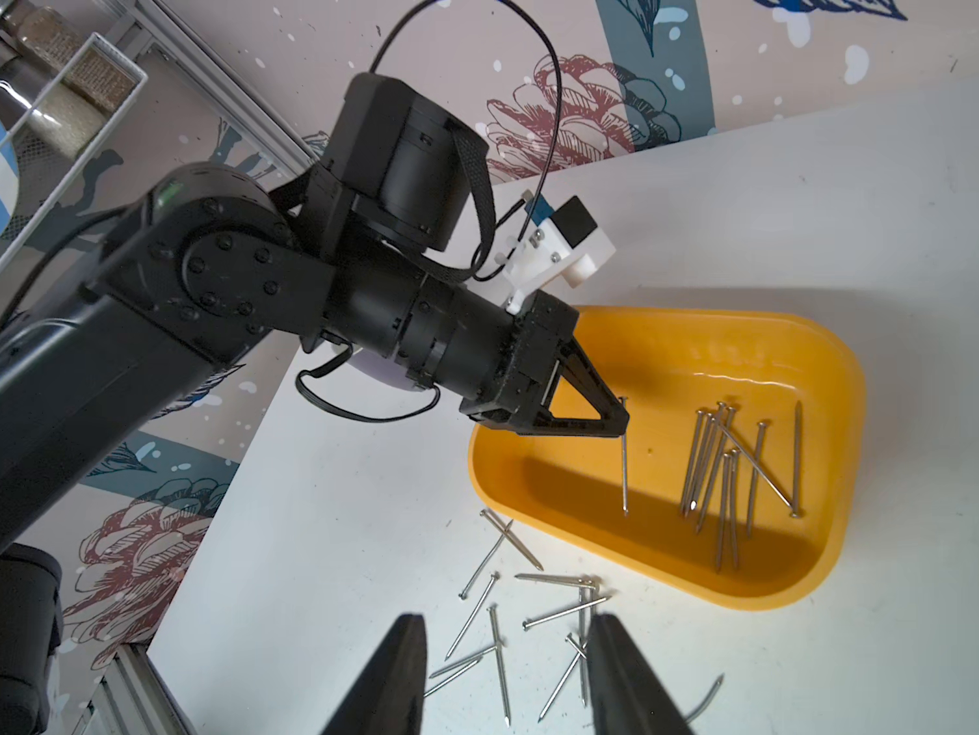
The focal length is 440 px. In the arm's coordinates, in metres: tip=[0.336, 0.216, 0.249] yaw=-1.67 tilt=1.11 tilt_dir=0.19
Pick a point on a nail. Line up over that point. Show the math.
Nail: at (495, 575)
Spot straight below the gripper: (696, 669)
Gap right in the picture: about -0.144 m
Gap up in the picture: about 0.062 m
Picture right, in the arm's axes = (cos(yaw), sin(yaw)) = (cos(-1.67), sin(-1.67)) = (-0.099, -0.995)
Picture up, in the arm's axes = (-sin(yaw), cos(yaw)) = (0.995, -0.099)
Move = gap right * picture right + gap up * picture up = -0.144 * (-0.099, -0.995) + 0.062 * (0.995, -0.099) = (0.076, 0.137) m
Goal = tip + move = (0.336, 0.216) + (0.076, 0.137) = (0.412, 0.353) m
Length of the move = sqrt(0.076^2 + 0.137^2) = 0.157 m
Lined up before moving (within 0.02 m)? 0.157 >= 0.02, so no
